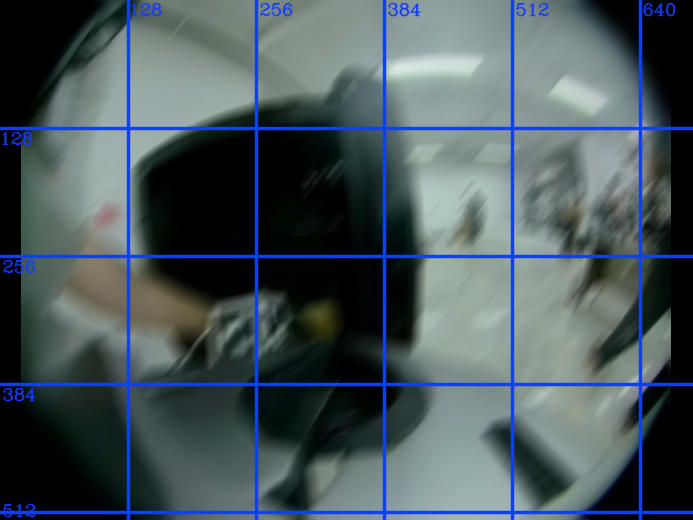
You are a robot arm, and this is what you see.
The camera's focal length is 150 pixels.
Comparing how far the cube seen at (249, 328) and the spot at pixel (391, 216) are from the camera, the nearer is the cube seen at (249, 328).
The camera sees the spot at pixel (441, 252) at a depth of 3.03 metres.
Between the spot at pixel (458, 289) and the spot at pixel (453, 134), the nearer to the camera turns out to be the spot at pixel (458, 289).
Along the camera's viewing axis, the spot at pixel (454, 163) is 3.53 metres out.
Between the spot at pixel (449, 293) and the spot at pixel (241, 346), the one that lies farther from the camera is the spot at pixel (449, 293).
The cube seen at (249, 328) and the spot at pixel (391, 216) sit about 0.17 metres from each other.
